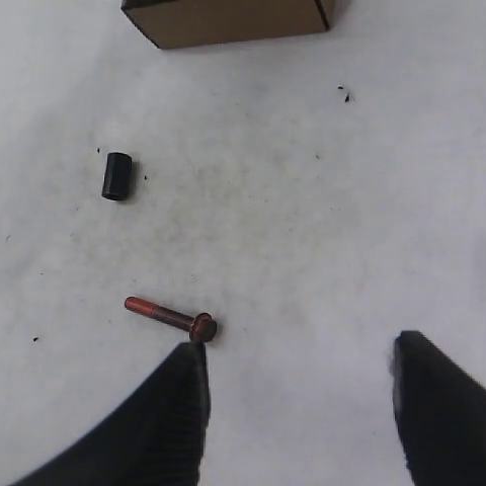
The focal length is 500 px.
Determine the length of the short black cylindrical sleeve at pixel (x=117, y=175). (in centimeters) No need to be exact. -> roughly 4 centimeters
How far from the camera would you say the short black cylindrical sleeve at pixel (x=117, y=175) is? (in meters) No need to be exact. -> roughly 0.38 meters
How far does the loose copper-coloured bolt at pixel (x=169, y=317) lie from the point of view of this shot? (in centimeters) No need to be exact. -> roughly 34 centimeters
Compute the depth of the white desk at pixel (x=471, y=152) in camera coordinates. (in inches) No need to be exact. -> roughly 12 inches
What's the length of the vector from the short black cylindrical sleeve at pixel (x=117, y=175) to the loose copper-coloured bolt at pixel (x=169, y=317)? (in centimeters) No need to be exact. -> roughly 12 centimeters
